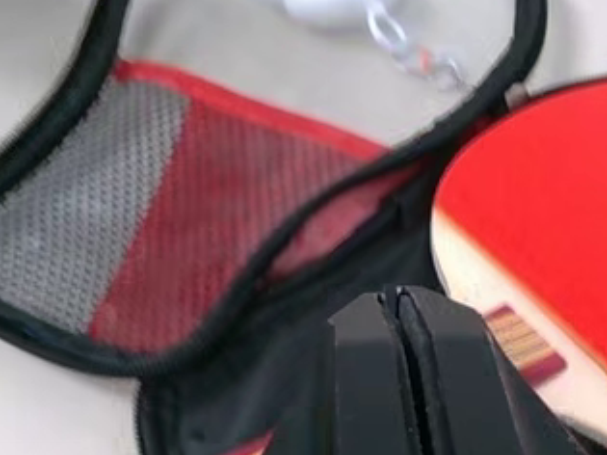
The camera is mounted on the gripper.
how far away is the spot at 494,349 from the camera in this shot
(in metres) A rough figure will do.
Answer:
0.07 metres.
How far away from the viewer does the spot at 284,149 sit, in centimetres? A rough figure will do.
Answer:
23 centimetres.
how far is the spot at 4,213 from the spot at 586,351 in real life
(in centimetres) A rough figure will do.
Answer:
17 centimetres.
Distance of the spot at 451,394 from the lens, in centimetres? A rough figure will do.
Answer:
7 centimetres.
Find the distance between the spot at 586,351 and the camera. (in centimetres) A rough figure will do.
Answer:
16 centimetres.
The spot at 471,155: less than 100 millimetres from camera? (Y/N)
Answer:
N.
